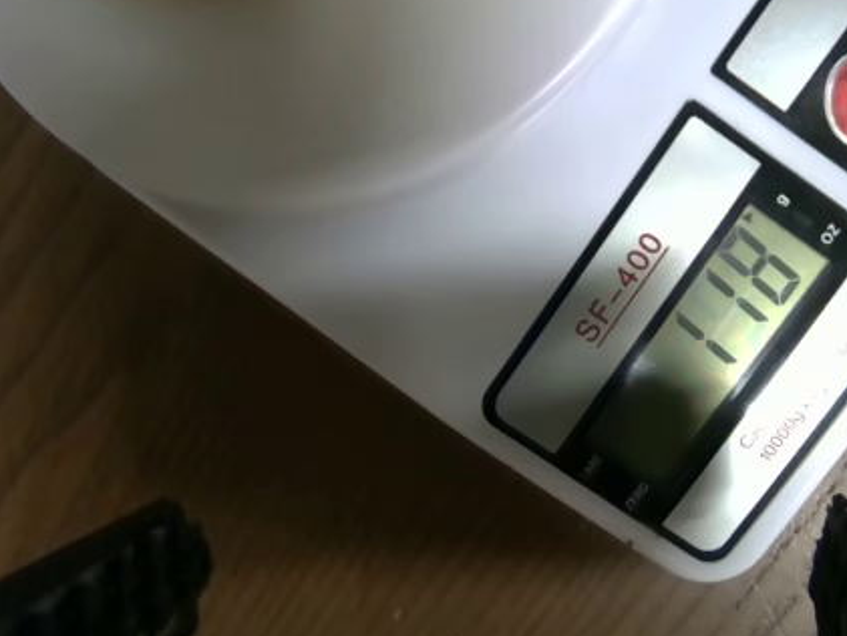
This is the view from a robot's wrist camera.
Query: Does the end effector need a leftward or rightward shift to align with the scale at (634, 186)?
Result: Going by the photo, right.
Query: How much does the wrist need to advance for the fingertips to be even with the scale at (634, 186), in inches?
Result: Around 1.7 inches forward.
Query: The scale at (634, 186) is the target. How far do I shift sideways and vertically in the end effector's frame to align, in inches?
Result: It's 0.9 inches right and 1.7 inches up in the gripper's frame.
